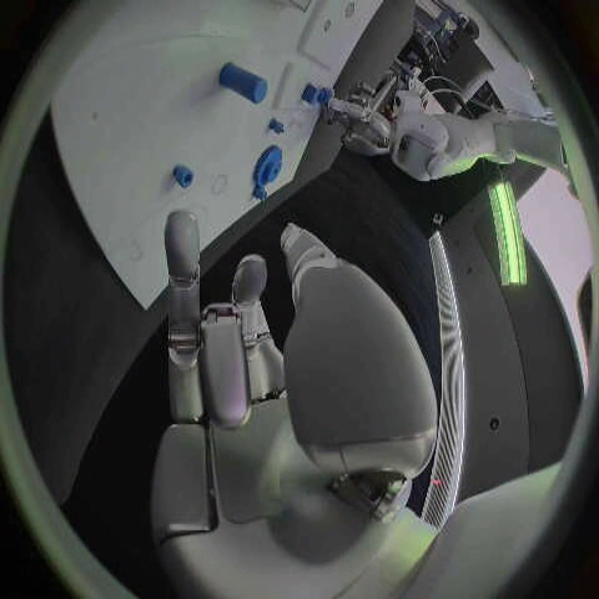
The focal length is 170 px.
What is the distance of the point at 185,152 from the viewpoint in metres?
0.102

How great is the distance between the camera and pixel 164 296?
0.728 feet

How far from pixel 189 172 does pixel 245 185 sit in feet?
0.461

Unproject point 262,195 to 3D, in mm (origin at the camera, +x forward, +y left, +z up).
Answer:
(270, 58, 144)

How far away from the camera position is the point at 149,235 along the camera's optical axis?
0.120 metres

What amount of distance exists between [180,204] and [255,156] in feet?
0.405

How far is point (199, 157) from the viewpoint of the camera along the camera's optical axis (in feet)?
0.396

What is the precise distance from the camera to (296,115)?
8.14 inches

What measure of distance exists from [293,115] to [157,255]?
0.247 m

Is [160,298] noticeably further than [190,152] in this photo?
Yes

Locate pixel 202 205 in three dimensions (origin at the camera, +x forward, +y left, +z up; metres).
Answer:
(0.174, 0.113, 0.091)

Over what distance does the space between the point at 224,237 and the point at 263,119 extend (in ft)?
0.636

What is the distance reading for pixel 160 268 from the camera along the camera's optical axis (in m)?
0.165

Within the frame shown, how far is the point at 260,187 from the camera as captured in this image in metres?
0.261

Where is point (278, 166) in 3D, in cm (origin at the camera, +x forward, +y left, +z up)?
(25.5, 2.9, 18.1)

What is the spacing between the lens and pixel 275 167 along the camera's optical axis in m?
0.249

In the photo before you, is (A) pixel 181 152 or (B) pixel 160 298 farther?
(B) pixel 160 298

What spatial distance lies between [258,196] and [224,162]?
0.114m

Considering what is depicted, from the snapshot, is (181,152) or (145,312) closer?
(181,152)

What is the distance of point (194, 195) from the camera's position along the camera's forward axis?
14.9 cm

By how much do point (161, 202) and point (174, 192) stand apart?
0.014m
